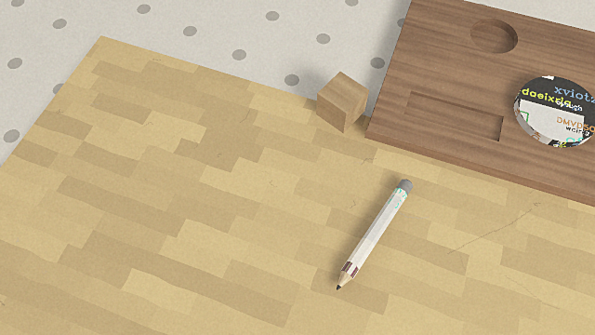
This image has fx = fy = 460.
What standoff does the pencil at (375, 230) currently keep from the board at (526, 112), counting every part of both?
About 2.5 cm.
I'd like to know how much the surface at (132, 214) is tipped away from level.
About 0 deg.
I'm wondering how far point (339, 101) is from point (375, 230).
About 8.9 cm.
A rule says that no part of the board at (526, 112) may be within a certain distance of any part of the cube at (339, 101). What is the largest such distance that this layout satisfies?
About 0.6 cm.
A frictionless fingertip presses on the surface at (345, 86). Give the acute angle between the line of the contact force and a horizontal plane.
About 90 deg.
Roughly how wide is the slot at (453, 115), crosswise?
About 2.2 cm.
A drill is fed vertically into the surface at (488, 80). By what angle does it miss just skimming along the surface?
About 90 deg.
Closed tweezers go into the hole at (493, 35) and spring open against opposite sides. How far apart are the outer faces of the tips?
About 3.6 cm.
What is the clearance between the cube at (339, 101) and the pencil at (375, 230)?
About 5.3 cm.
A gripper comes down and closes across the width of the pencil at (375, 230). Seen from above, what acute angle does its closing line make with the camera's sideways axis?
About 36 deg.
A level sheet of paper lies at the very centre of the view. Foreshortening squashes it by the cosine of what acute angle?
About 28 deg.
